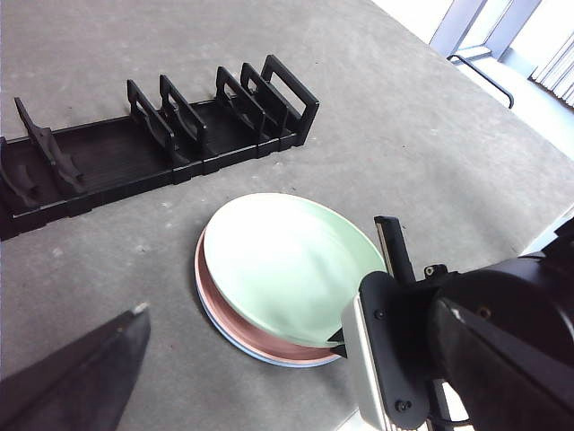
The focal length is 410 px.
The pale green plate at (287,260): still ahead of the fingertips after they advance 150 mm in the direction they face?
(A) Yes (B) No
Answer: A
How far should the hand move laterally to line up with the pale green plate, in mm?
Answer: 8 mm to the left
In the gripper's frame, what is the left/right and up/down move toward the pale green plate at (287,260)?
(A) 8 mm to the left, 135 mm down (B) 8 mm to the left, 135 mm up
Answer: A
